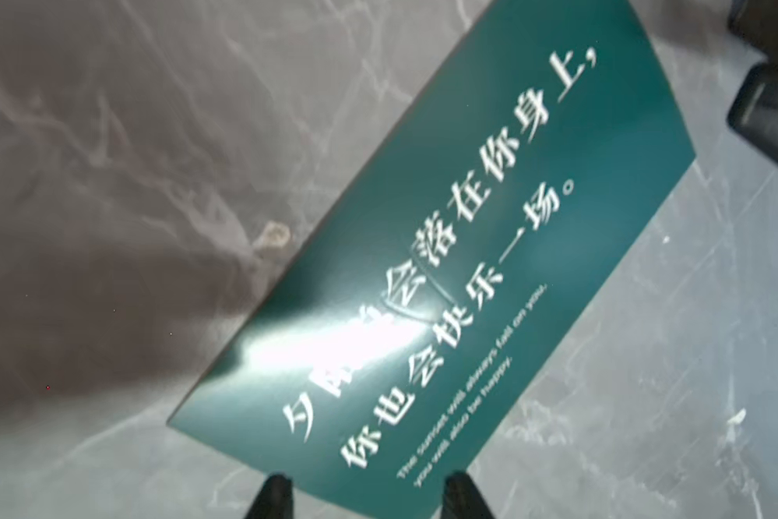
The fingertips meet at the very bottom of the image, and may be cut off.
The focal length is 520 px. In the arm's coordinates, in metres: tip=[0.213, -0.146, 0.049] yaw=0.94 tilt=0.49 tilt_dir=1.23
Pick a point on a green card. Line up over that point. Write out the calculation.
Green card: at (364, 383)
Spot straight below the gripper: (302, 381)
Error right in the image ~ 0.016 m
Error up in the image ~ -0.005 m
Image right, in the arm's axes = (cos(yaw), sin(yaw)) = (cos(0.94), sin(0.94)) = (0.590, 0.808)
Image up, in the arm's axes = (-sin(yaw), cos(yaw)) = (-0.808, 0.590)
Move = error right * image right + error up * image up = 0.016 * (0.590, 0.808) + (-0.005) * (-0.808, 0.590) = (0.013, 0.010) m
Goal = tip + move = (0.213, -0.146) + (0.013, 0.010) = (0.226, -0.136) m
Distance to move = sqrt(0.013**2 + 0.010**2) = 0.016 m
Already lined up (within 0.02 m)? 0.016 < 0.02, so yes
